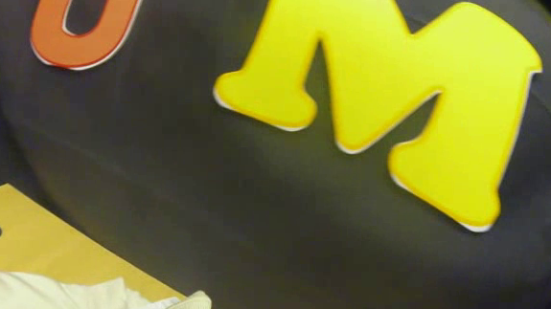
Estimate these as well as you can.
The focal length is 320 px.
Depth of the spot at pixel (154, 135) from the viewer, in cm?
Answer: 39.5 centimeters
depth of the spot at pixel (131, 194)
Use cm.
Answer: 42.8 centimeters
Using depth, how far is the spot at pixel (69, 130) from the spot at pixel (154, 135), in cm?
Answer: 18.4 centimeters
